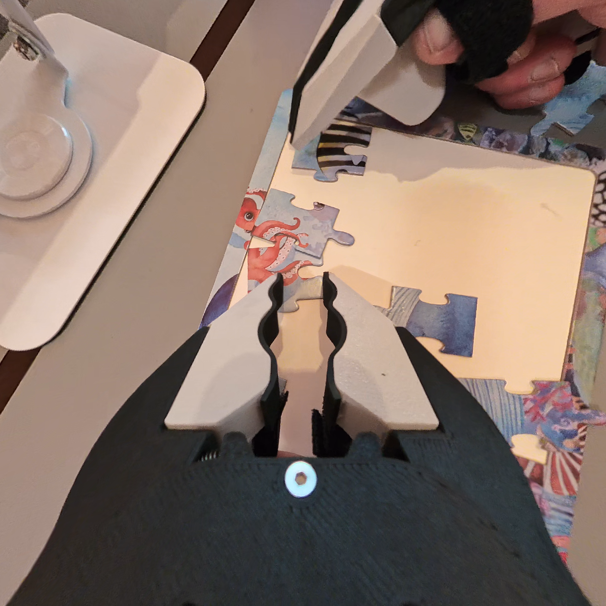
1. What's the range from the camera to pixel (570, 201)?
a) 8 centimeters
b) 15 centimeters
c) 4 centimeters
b
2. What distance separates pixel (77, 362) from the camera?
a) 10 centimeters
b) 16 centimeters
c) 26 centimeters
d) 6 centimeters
b
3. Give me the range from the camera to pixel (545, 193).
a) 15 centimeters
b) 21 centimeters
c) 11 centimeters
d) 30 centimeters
a
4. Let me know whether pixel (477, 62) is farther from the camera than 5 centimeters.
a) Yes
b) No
a
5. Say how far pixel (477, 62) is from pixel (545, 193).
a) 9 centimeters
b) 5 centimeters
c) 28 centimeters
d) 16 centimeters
a
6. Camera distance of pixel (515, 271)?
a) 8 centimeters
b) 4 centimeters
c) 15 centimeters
c
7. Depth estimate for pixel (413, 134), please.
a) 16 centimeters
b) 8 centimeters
a
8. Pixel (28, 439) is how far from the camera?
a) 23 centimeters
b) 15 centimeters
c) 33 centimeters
b
